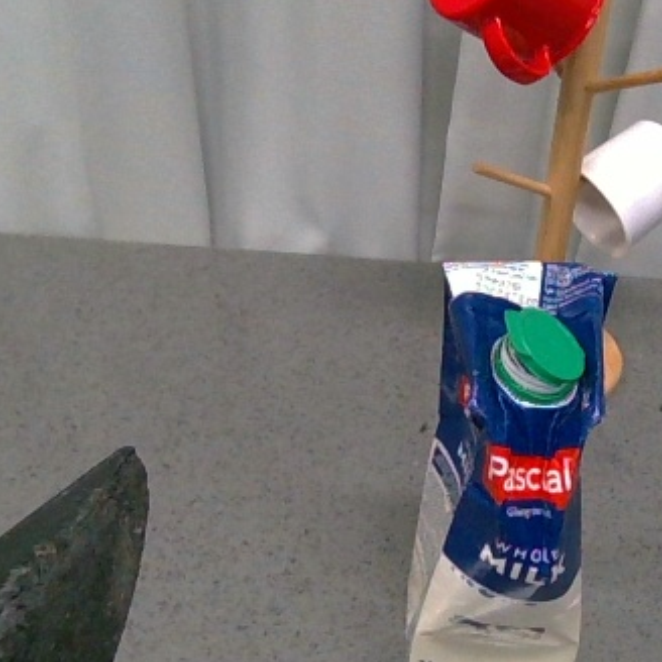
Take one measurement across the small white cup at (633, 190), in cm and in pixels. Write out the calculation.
Physical size: about 6.2 cm
Edges: (597, 148), (659, 220)
Size in pixels = sqrt((659 - 597)^2 + (220 - 148)^2) = 95 px
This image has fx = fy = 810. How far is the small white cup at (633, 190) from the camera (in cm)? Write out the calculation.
Depth = focal length * physical size / size in pixels = 810 * 6.2 / 95 = 52.9 cm
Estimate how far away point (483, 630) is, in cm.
32.4
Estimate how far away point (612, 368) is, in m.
0.586
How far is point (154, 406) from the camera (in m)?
0.534
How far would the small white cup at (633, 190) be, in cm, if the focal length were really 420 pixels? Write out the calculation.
Depth = focal length * physical size / size in pixels = 420 * 6.2 / 95 = 27.4 cm
